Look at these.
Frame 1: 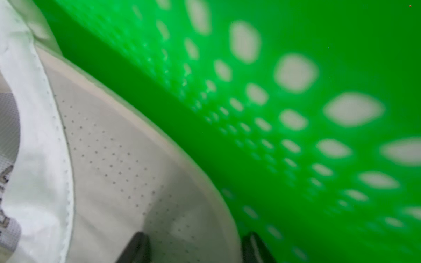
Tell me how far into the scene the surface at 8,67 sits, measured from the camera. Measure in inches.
3.6
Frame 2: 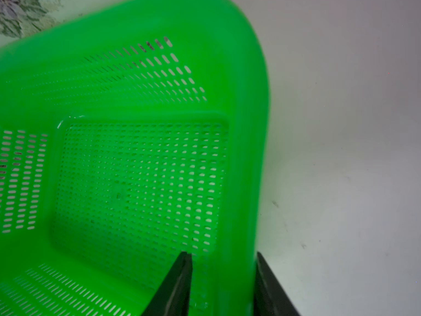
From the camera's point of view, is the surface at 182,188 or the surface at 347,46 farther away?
surface at 182,188
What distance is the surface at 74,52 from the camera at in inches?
5.7
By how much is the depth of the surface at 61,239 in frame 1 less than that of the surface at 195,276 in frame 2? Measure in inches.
3.4
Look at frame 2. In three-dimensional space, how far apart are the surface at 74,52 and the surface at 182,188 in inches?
5.4
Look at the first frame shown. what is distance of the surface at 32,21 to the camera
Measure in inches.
3.5
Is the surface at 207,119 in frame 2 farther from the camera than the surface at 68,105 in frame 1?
yes
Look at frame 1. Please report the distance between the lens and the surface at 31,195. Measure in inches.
3.8
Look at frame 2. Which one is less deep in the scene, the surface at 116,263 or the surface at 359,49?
surface at 359,49
